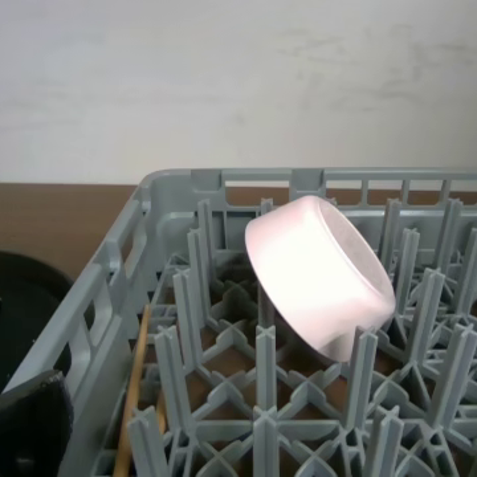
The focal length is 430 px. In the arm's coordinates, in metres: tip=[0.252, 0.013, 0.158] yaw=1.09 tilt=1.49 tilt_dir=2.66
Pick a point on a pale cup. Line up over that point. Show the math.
Pale cup: pixel (318, 286)
Spot straight below the gripper: below the image
Offset right in the image ≈ 0.027 m
Offset up in the image ≈ 0.145 m
Image right, in the arm's axes = (cos(yaw), sin(yaw)) = (cos(1.09), sin(1.09)) = (0.462, 0.887)
Image up, in the arm's axes = (-sin(yaw), cos(yaw)) = (-0.887, 0.462)
Move = offset right · image right + offset up · image up = 0.027 · (0.462, 0.887) + 0.145 · (-0.887, 0.462) = (-0.116, 0.091) m
Goal = tip + move = (0.252, 0.013) + (-0.116, 0.091) = (0.136, 0.104) m
Length of the move = √((-0.116)² + 0.091²) = 0.147 m
Lined up before the move (within 0.02 m)? 0.147 ≥ 0.02, so no
